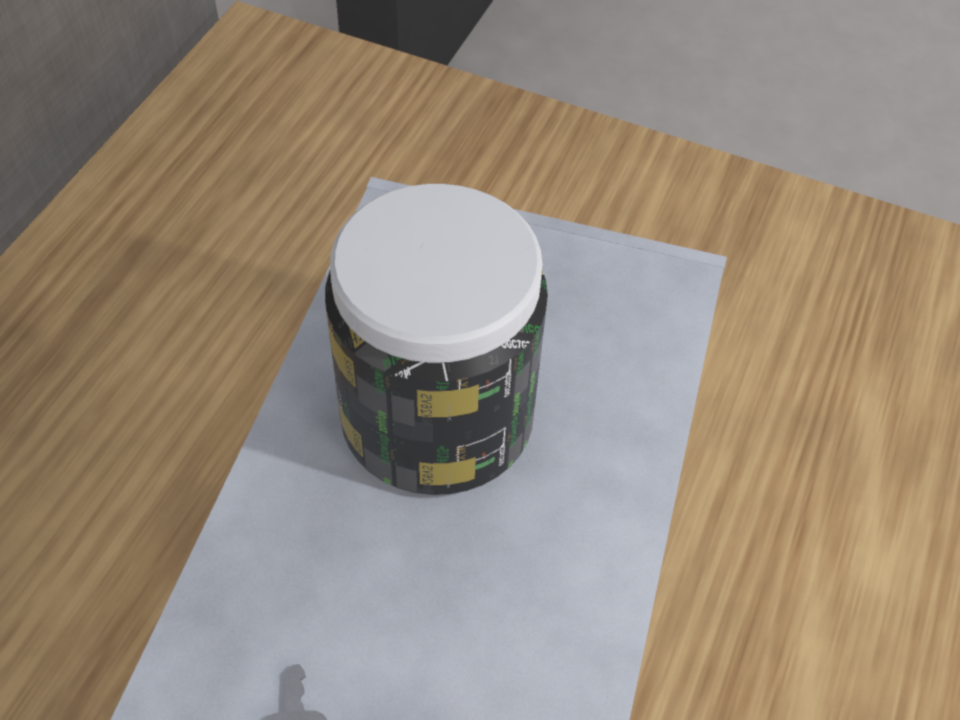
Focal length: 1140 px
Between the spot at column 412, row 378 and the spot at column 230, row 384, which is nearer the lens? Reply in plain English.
The spot at column 230, row 384 and the spot at column 412, row 378 differ in depth, and the closer of them is the spot at column 412, row 378.

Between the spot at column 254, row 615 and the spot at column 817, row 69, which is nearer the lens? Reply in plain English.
The spot at column 817, row 69 and the spot at column 254, row 615 differ in depth, and the closer of them is the spot at column 254, row 615.

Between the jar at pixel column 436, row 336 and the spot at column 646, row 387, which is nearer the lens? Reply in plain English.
The spot at column 646, row 387 and the jar at pixel column 436, row 336 differ in depth, and the closer of them is the jar at pixel column 436, row 336.

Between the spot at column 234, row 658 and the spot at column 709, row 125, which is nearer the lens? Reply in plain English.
The spot at column 709, row 125 and the spot at column 234, row 658 differ in depth, and the closer of them is the spot at column 234, row 658.

